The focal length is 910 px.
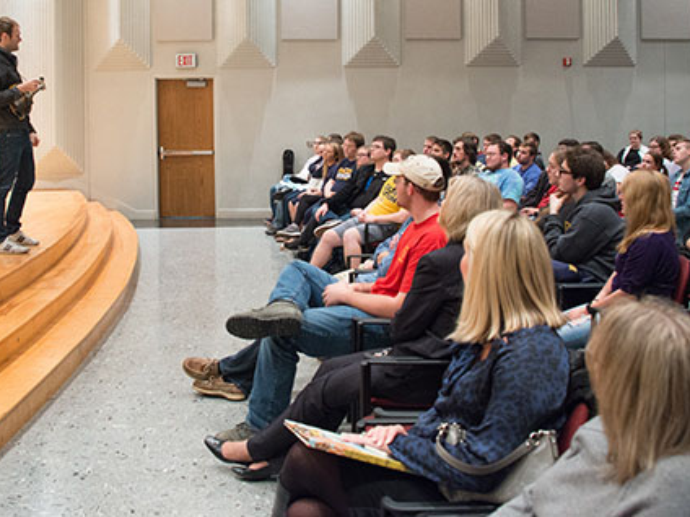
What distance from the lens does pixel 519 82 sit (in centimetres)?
1356

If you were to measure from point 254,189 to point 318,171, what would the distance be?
2.97 meters

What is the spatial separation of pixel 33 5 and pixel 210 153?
125 inches

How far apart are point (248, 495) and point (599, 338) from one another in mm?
1878

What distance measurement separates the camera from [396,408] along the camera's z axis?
302 centimetres

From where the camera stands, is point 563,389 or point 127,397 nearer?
point 563,389

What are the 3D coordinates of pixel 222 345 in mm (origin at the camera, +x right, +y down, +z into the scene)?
(-719, 509, 5337)

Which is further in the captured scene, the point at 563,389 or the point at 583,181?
the point at 583,181

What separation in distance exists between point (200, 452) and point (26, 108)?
3.00 m

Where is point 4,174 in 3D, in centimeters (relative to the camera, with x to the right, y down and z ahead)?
(-212, -52, 568)

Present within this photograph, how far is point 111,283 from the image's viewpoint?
6.75 meters

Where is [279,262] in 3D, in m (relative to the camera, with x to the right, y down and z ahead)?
(-0.62, 0.04, 8.62)

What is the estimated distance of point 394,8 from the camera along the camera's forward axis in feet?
43.6

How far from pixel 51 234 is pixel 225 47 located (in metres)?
6.69

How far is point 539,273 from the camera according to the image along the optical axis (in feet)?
7.55

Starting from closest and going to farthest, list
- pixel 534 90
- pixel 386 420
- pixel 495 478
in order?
pixel 495 478
pixel 386 420
pixel 534 90

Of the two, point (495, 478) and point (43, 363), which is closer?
point (495, 478)

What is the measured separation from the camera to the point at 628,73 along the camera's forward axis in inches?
537

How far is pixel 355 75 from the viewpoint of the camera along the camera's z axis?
13421 mm

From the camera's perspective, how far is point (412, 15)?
43.6 ft

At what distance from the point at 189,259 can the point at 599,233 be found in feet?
17.1

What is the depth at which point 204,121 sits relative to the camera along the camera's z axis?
44.2 ft

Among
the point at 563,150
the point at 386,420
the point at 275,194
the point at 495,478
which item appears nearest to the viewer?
the point at 495,478
